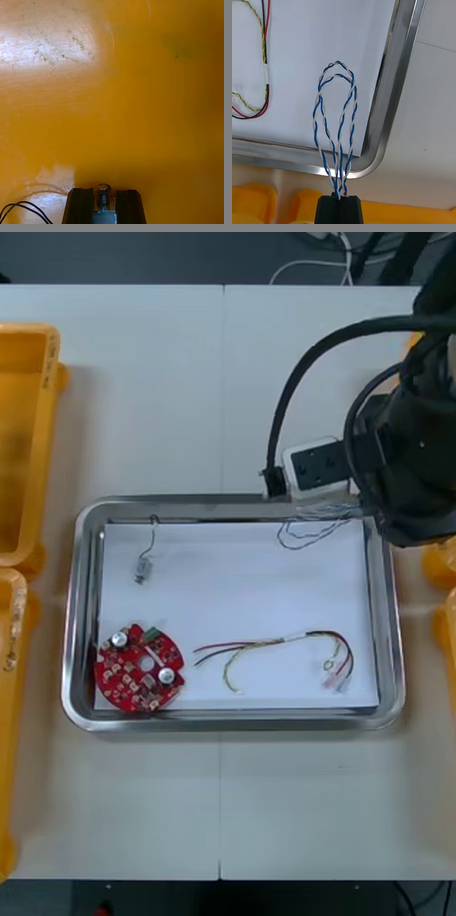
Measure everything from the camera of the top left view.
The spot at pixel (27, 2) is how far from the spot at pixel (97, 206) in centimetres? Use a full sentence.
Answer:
The real-world distance between the spot at pixel (97, 206) and the spot at pixel (27, 2) is approximately 9.2 cm.
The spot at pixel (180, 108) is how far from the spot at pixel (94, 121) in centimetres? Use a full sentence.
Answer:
The real-world distance between the spot at pixel (94, 121) and the spot at pixel (180, 108) is approximately 3.7 cm.
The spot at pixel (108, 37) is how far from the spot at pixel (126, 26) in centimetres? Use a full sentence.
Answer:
The real-world distance between the spot at pixel (126, 26) and the spot at pixel (108, 37) is approximately 0.8 cm.
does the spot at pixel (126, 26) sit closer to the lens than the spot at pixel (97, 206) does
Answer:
yes
